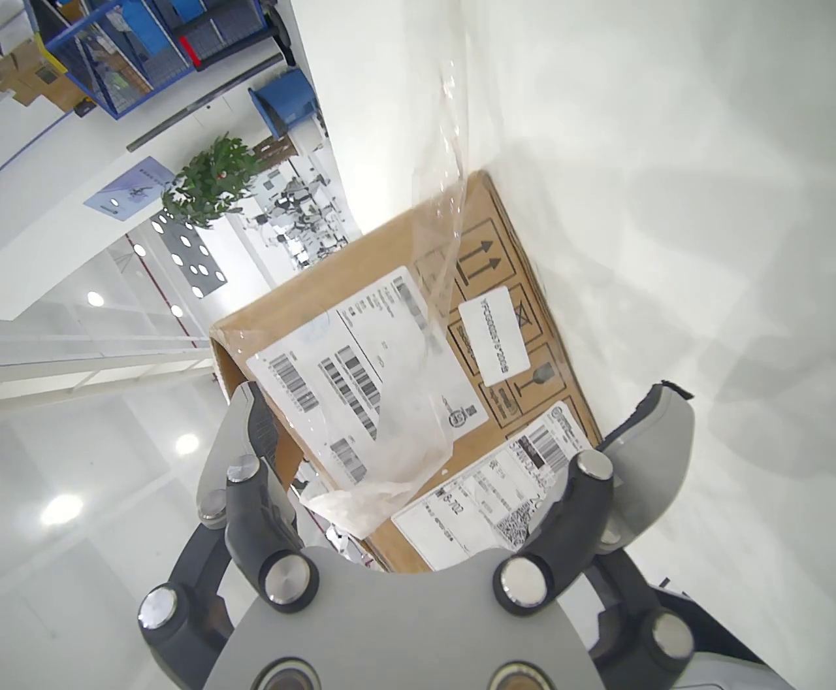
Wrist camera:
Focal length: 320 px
**Question:** Suppose the camera sits at the origin with axes x right, y up, z backward. Where, in inches, is the white label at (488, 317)?
**Answer:** (1.7, 0.6, -7.7)

